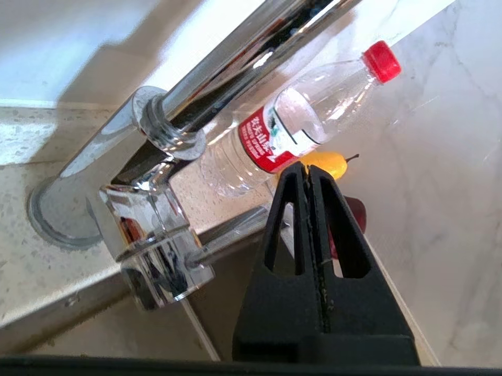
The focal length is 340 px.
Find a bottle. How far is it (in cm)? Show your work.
Location: (297, 121)
Endpoints: (206, 180), (393, 55)
Span in pixels = √((393 - 206)² + (180 - 55)²) = 225 px
Physical span ≈ 20.4 cm
Depth = focal length · physical span / span in pixels = 340 · 20.4 / 225 = 30.8 cm
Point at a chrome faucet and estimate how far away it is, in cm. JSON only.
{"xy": [109, 199], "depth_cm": 17.2}
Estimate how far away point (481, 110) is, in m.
0.41
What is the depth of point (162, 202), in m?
0.18
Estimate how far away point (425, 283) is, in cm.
47.8
